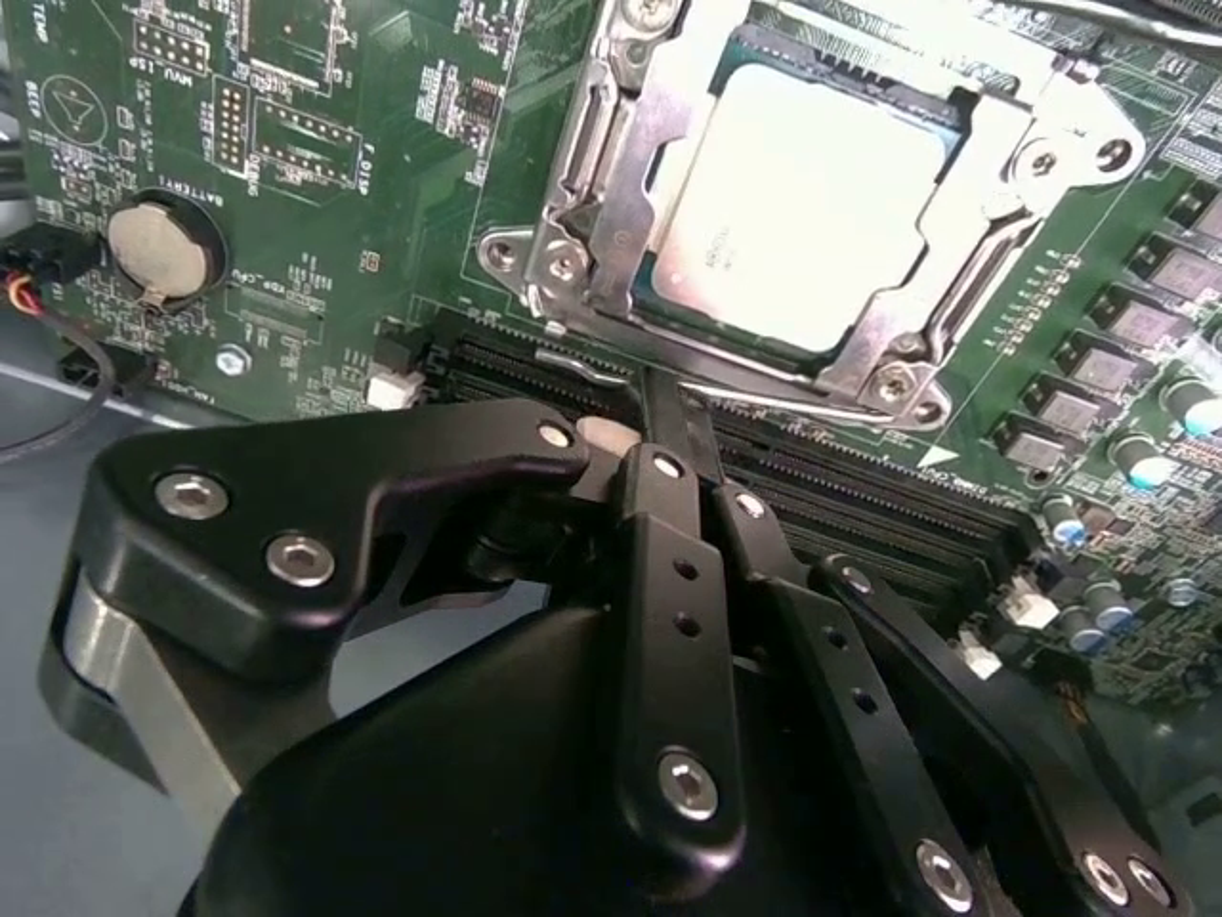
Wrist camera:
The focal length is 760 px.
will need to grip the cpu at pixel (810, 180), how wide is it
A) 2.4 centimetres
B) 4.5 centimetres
B
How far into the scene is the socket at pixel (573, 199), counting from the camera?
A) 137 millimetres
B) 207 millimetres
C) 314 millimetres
A
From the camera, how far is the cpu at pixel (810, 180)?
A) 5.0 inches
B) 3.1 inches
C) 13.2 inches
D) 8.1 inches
A
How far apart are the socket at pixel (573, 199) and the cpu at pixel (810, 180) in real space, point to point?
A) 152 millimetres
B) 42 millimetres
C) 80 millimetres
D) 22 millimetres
B
